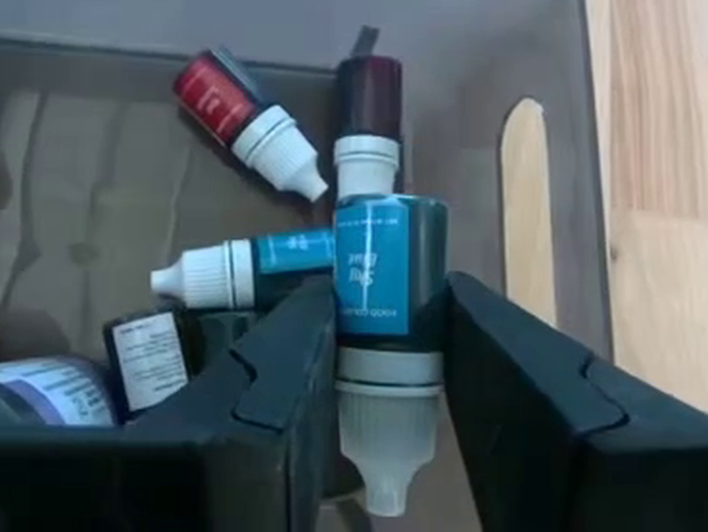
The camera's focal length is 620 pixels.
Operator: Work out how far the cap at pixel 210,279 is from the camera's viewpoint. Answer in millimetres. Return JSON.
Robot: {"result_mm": 158}
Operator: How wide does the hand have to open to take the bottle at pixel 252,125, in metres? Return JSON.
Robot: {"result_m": 0.017}
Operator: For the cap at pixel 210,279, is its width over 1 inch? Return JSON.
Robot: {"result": false}
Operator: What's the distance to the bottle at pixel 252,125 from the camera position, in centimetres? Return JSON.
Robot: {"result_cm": 16.9}
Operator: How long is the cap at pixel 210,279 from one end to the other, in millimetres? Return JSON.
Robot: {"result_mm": 28}
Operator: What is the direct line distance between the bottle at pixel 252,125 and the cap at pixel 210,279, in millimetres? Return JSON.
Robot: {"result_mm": 43}
